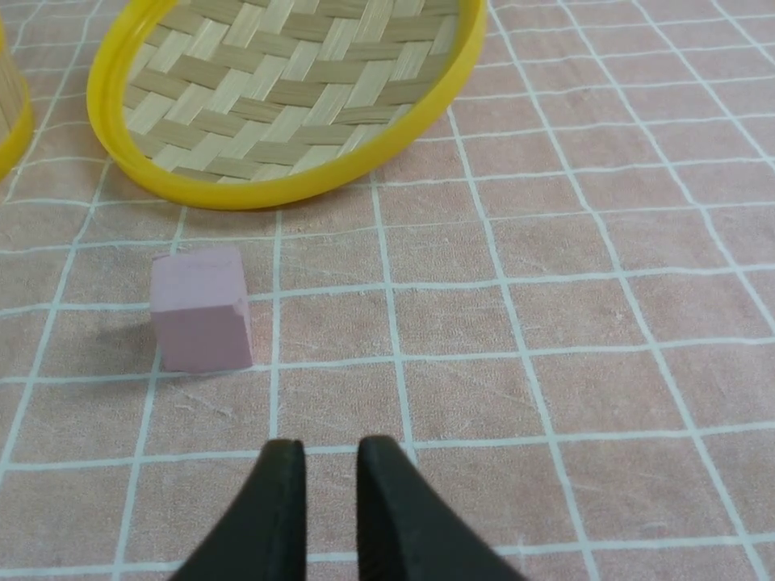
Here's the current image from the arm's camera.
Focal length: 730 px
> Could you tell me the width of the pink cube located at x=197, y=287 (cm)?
Looks like 3.5cm.
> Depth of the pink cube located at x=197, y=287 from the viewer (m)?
Roughly 0.272m from the viewpoint.
